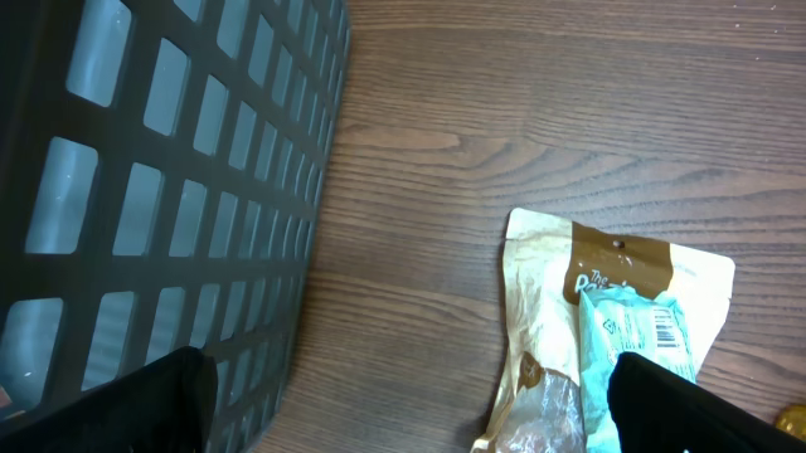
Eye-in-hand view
In the pointing direction, the distance still to close between the jaws and the snack pouch at (631, 322) is 4.9 inches.
Relative to my fingers, the snack pouch at (631, 322) is on my right.
In this image, the depth of the tan snack bag at (567, 258) is roughly 10.7 inches.
The sideways correction needed to align the end effector with the tan snack bag at (567, 258) is 4.3 inches right.
